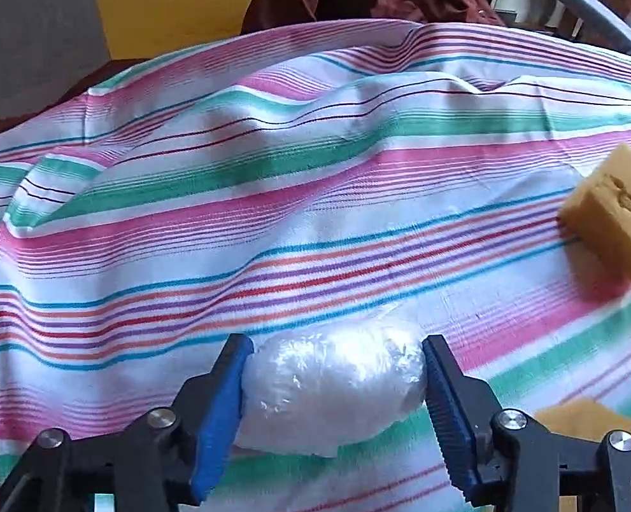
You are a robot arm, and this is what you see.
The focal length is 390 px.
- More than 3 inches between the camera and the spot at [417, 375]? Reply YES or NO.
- YES
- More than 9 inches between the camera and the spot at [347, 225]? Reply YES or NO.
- NO
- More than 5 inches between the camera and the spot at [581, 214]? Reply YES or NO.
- YES
